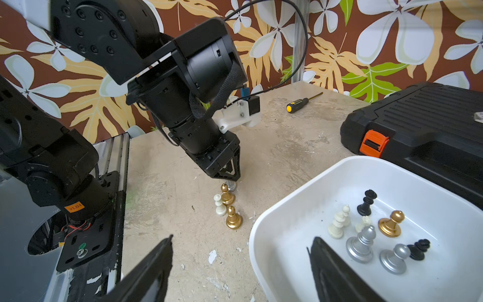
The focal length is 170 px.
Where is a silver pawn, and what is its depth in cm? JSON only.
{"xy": [358, 244], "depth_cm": 21.4}
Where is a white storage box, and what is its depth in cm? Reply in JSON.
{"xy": [280, 279], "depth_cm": 21.6}
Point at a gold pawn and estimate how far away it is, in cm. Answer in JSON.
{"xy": [234, 219], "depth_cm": 27.1}
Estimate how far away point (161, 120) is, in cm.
21.1
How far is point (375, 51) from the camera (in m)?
0.504
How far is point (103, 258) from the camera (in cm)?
26.5
